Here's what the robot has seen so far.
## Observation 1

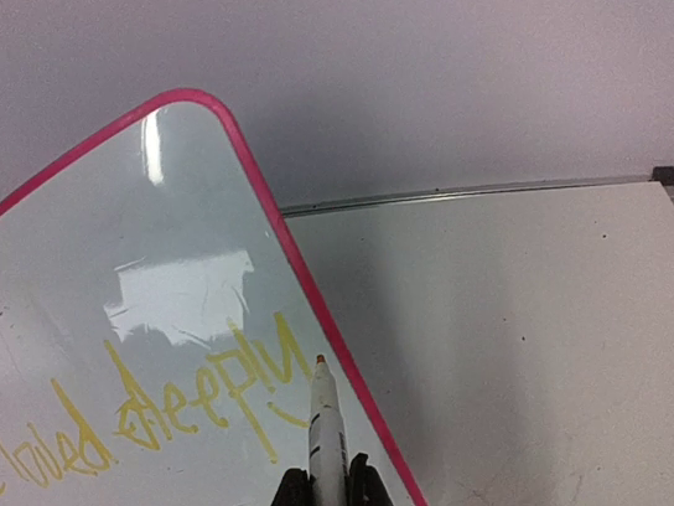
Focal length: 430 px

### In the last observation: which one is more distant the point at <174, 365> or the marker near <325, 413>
The point at <174, 365> is the more distant one.

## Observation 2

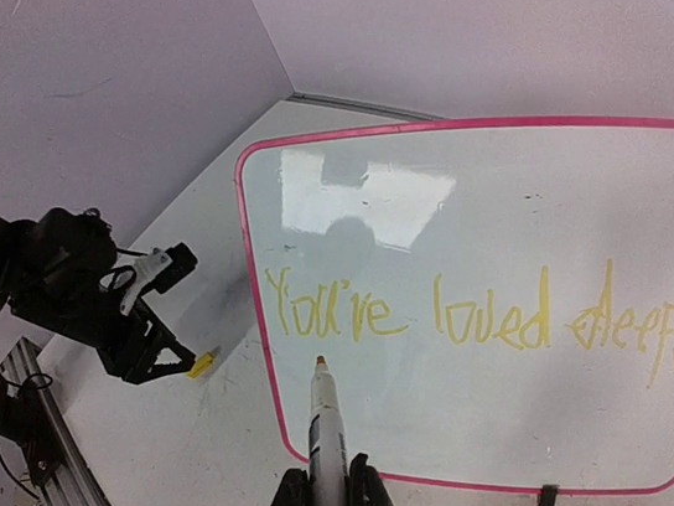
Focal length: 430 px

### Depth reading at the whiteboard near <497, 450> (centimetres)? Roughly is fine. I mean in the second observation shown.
The whiteboard near <497, 450> sits about 28 cm away.

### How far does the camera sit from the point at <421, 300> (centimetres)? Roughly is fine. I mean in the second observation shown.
Somewhere near 27 cm.

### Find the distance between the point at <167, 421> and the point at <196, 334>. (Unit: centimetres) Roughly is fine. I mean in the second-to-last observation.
Straight line: 5 cm.

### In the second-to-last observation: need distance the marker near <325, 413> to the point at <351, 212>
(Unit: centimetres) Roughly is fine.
approx 37 cm

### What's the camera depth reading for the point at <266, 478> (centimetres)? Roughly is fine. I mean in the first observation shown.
The camera is 19 cm from the point at <266, 478>.

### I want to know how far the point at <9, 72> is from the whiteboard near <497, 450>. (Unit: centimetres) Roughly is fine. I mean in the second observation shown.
Approximately 77 cm.

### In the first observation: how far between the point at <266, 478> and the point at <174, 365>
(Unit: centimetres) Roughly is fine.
Around 7 cm.

